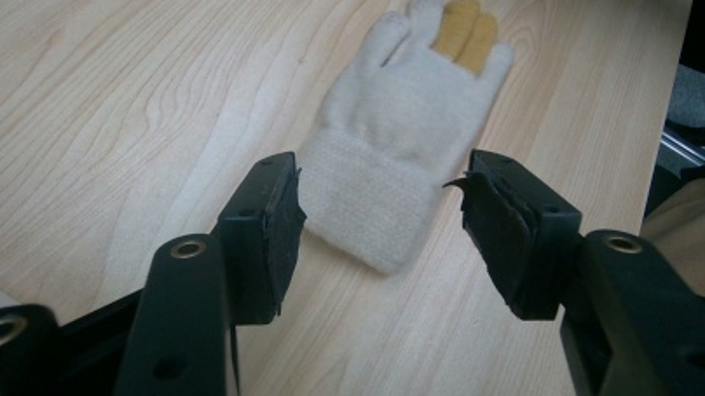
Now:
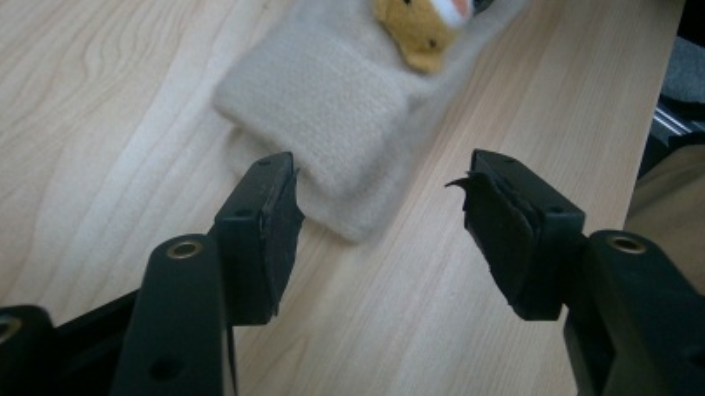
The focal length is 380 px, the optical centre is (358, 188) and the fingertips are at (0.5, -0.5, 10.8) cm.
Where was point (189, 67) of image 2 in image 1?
[235, 116]
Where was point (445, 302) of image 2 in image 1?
[470, 329]
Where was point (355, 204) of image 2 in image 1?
[387, 240]
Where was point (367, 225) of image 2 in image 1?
[399, 260]
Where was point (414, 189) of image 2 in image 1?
[438, 225]
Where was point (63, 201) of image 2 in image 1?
[130, 238]
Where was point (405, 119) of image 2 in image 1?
[426, 157]
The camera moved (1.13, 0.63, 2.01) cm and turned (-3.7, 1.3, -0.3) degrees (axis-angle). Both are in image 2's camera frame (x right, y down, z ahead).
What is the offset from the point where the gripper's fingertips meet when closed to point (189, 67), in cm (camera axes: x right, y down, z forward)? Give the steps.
In image 1: (235, 116)
Lens distortion: small
Without the rotation = (235, 116) rotated by (3.7, -1.3, 0.3) degrees = (224, 89)
Disparity in x = 224 - 189 = 35 px
Pixels from centre = 224 - 358 = -134 px
Depth = (focal length * move right - pixels from centre * move ahead) / disparity = (380 * 1.13 - (-134) * 2.01) / 35 = (429.4 - (-269.34)) / 35 = 698.74 / 35 = 20.0 cm
Right of the camera = (x - centre x) * depth / focal length = (189 - 358) * 20.0 / 380 = -8.9 cm
Down from the camera = (y - centre y) * depth / focal length = (67 - 188) * 20.0 / 380 = -6.4 cm
Offset = (right, down, depth) - fingertips = (-8.9, -6.4, 20.0) - (0.5, -0.5, 10.8) = (-9.4, -5.9, 9.2) cm
Is that point where the fingertips would close? no
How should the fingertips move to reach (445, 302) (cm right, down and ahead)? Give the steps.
In image 1: (470, 329)
Lens distortion: small
Without the rotation = (470, 329) rotated by (3.7, -1.3, 0.3) degrees = (458, 301)
Disparity in x = 458 - 445 = 13 px
Pixels from centre = 458 - 358 = 100 px
Depth = (focal length * move right - pixels from centre * move ahead) / disparity = (380 * 1.13 - 100 * 2.01) / 13 = (429.4 - 201) / 13 = 228.4 / 13 = 17.6 cm
Right of the camera = (x - centre x) * depth / focal length = (445 - 358) * 17.6 / 380 = 4.0 cm
Down from the camera = (y - centre y) * depth / focal length = (302 - 188) * 17.6 / 380 = 5.3 cm
Offset = (right, down, depth) - fingertips = (4.0, 5.3, 17.6) - (0.5, -0.5, 10.8) = (3.5, 5.8, 6.8) cm
Is that point where the fingertips would close? no
